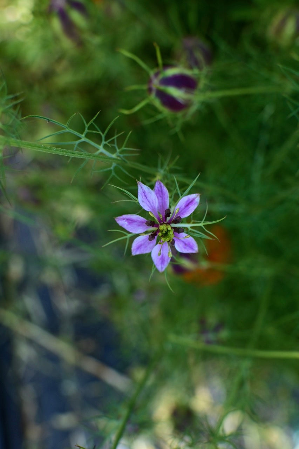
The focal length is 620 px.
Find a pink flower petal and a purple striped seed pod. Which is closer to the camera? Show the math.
Pink flower petal: pixel (132, 223), depth ≈ 24.3 cm
Purple striped seed pod: pixel (172, 88), depth ≈ 30.5 cm
Depths: 24.3 < 30.5
Closer to the camera: pink flower petal
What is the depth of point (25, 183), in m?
0.44
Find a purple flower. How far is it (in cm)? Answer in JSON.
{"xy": [160, 224], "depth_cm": 25.4}
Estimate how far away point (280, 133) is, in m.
0.42
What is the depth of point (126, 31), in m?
0.45
